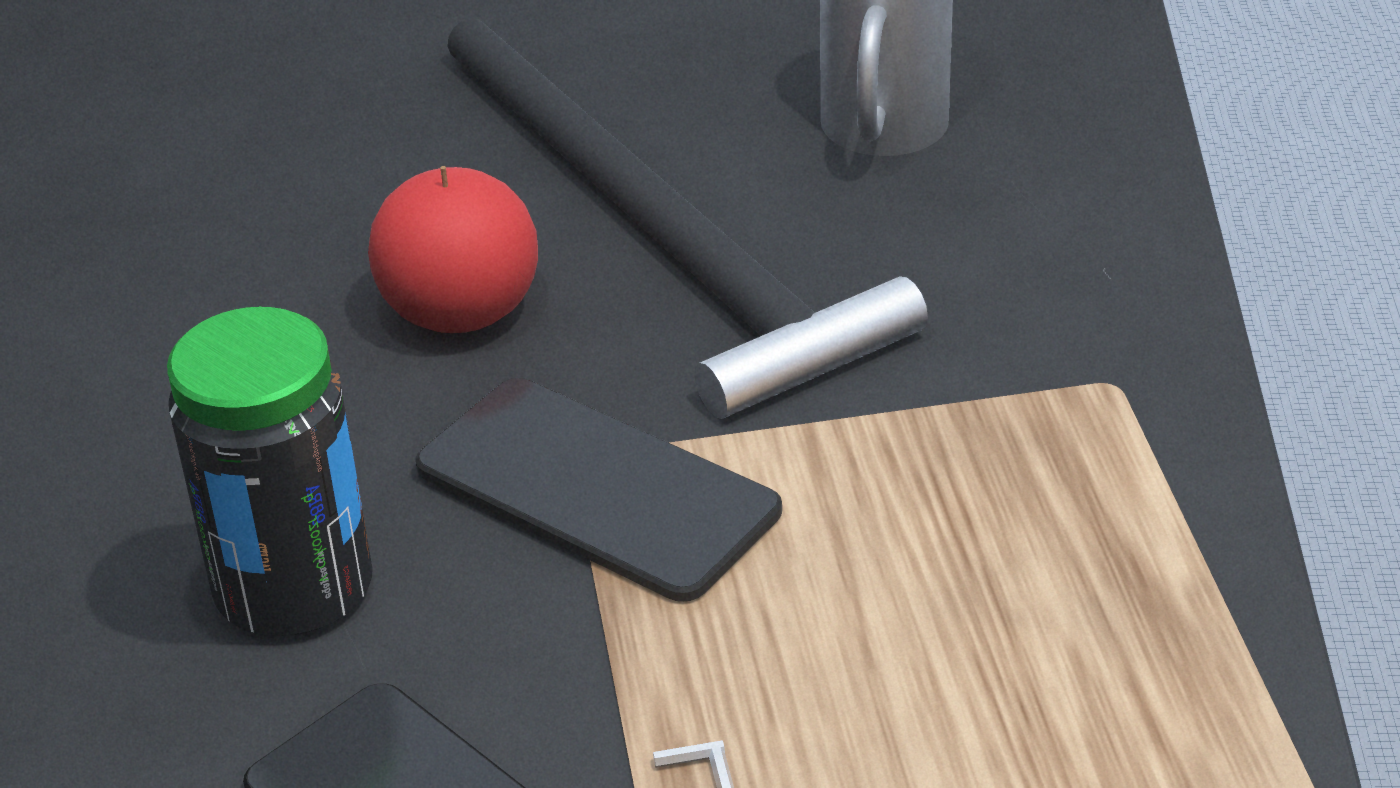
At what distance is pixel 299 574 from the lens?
3.138 feet

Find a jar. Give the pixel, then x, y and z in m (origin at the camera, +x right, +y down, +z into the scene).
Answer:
(269, 470), at (-0.164, 0.029, 0.920)

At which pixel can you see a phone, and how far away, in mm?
(601, 488), 1030 mm

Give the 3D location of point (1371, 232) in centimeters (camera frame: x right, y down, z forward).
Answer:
(72.7, -17.5, 261.5)

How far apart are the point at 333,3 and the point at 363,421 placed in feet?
1.230

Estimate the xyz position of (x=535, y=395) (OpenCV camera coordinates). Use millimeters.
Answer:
(-74, 1, 1080)

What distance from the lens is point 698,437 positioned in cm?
106.9

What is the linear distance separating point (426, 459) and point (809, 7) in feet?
1.403

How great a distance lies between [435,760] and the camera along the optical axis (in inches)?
36.11

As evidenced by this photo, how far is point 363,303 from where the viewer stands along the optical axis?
45.45 inches

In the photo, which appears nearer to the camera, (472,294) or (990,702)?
(990,702)

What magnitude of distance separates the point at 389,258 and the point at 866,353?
22.1 cm

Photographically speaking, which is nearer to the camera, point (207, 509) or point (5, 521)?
point (207, 509)

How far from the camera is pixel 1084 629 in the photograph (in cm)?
96.6

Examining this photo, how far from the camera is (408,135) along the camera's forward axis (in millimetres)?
1265

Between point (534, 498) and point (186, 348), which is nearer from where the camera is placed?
point (186, 348)

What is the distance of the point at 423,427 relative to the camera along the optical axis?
3.549 ft

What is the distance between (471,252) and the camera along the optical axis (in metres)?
1.086

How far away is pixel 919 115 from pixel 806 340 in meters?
0.195
